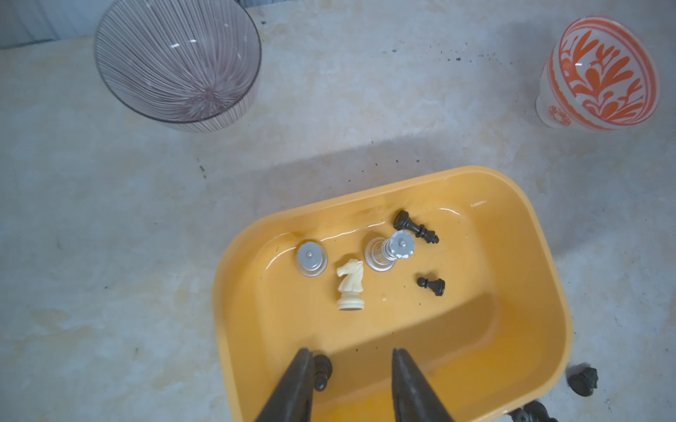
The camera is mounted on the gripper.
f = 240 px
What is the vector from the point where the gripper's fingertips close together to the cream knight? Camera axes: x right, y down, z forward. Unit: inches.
(0.2, 0.0, 4.3)
